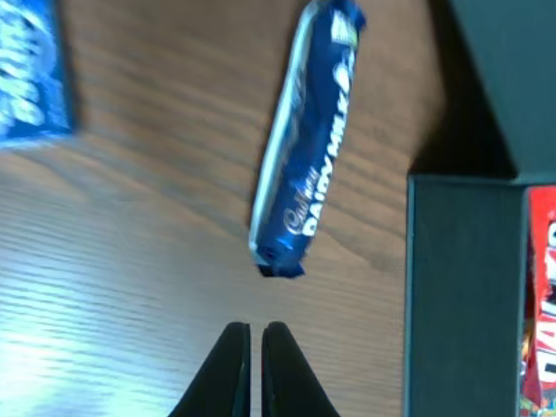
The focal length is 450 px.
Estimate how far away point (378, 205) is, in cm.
26.6
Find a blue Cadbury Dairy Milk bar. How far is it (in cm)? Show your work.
Location: (313, 100)
Opposite edges: (273, 123), (341, 140)
Apparent span = sqrt((341 - 273)^2 + (140 - 123)^2) = 70 px
Physical span ≈ 3.7 cm
Distance = focal length * physical span / apparent span = 450 * 3.7 / 70 = 23.8 cm
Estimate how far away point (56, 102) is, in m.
0.192
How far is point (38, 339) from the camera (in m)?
0.219
